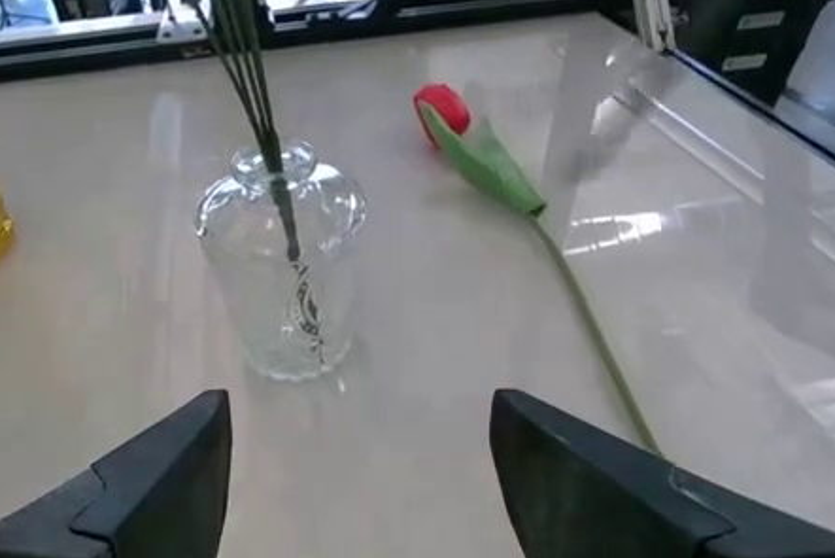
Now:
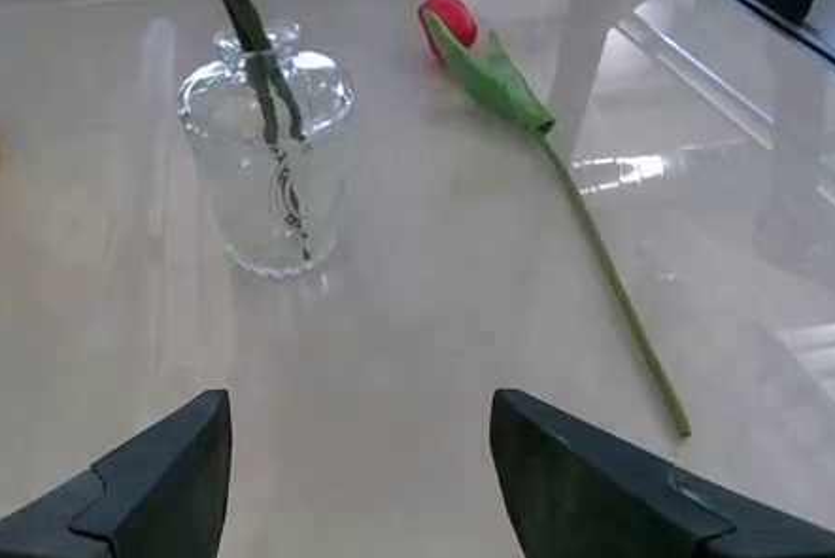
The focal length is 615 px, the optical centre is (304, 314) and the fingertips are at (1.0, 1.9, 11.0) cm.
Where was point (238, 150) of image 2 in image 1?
[257, 265]
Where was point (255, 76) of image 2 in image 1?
[277, 198]
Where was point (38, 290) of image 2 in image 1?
[54, 376]
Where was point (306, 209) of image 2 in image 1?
[323, 316]
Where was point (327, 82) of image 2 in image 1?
[341, 196]
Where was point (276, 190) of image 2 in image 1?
[295, 302]
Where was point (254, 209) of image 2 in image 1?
[272, 318]
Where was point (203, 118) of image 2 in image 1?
[219, 233]
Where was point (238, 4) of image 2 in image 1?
[266, 135]
